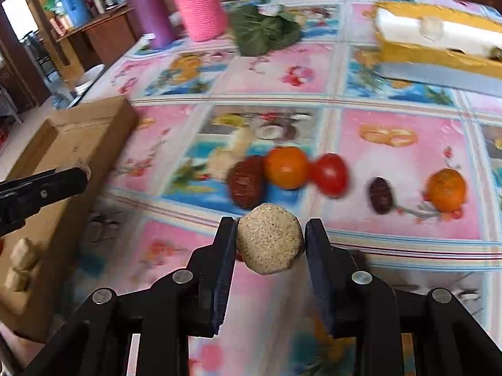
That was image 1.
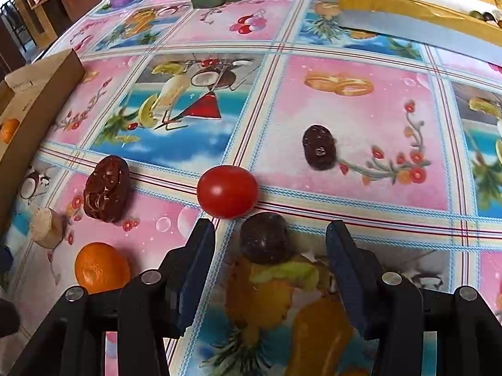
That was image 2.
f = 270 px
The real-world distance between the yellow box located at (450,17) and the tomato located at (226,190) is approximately twenty-five centimetres.
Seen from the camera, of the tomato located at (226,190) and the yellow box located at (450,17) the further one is the yellow box.
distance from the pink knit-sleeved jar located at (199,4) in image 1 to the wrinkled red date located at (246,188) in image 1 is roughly thirty-six centimetres
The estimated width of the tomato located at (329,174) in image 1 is three centimetres.
